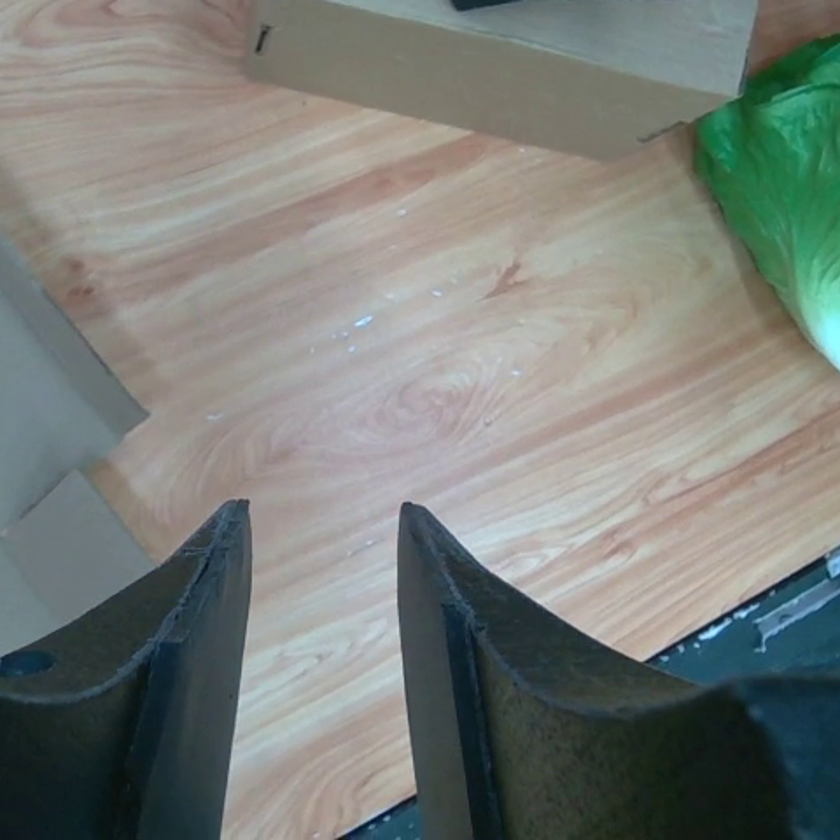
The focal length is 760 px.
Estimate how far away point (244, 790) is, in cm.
33.3
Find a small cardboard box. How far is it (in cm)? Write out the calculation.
Location: (571, 77)
Endpoints: (254, 79), (742, 79)
Size in pixels = 742 - 254 = 488 px
Physical size ≈ 19.4 cm
Distance = focal length × physical size / size in pixels = 760 × 19.4 / 488 = 30.2 cm
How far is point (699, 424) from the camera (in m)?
0.385
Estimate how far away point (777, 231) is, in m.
0.338
